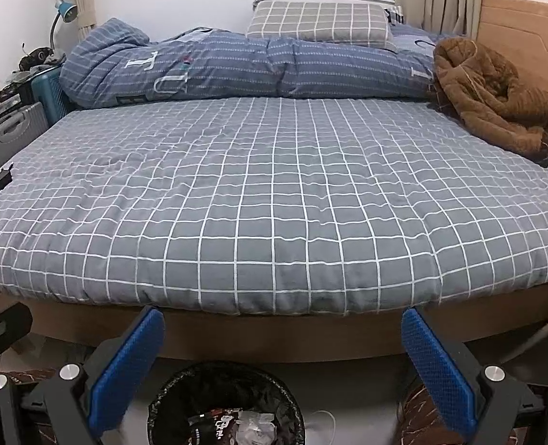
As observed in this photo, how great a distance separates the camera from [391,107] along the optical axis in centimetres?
95.3

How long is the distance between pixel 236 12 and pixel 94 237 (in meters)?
1.34

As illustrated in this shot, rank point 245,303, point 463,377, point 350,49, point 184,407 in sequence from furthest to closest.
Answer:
point 350,49, point 184,407, point 245,303, point 463,377

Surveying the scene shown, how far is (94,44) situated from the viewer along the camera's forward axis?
0.96 meters

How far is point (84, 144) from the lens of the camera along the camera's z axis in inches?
29.70

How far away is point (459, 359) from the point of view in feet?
0.23

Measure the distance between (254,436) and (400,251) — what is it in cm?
47.6

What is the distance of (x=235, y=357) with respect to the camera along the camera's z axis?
19.94 inches

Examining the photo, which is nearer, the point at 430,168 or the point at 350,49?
the point at 430,168

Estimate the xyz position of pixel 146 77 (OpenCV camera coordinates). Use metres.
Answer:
(-0.500, -0.566, 0.981)

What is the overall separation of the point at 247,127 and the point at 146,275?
20.10 inches

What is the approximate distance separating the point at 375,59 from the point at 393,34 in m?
0.28

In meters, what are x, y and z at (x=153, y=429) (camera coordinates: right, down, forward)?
(-0.220, 0.369, 0.403)

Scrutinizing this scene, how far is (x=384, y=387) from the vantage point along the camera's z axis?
0.67 m

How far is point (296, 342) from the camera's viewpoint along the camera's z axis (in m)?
0.47

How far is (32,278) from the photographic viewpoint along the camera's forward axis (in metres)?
0.38

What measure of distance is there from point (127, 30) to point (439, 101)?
1.42 meters

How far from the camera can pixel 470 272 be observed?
0.36m

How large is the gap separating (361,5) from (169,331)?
55.95 inches

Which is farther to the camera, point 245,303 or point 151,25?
point 151,25

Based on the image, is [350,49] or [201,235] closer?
[201,235]

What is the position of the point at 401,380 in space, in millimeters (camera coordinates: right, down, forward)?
(348, 434, 675)

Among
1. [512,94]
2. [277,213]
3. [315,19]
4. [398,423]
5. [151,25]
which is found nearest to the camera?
[277,213]
